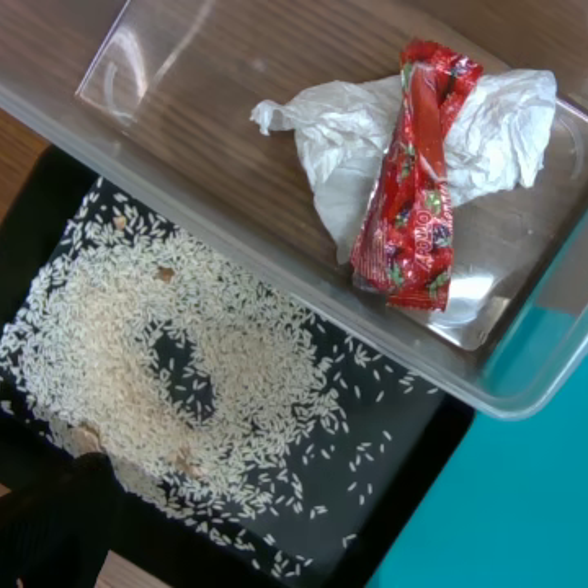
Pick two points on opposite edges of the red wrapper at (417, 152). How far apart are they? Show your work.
Physical size: about 13.3 cm
Endpoints: (395, 304), (434, 42)
Apparent size = sqrt((434 - 395)^2 + (304 - 42)^2) = 265 px
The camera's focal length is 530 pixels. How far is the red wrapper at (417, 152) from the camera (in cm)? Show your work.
Depth = focal length * physical size / apparent size = 530 * 13.3 / 265 = 26.6 cm
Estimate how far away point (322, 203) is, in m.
0.287
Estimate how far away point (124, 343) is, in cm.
31.9
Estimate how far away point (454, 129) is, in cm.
26.8
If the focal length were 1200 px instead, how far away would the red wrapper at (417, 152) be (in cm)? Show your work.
Depth = focal length * physical size / apparent size = 1200 * 13.3 / 265 = 60.2 cm
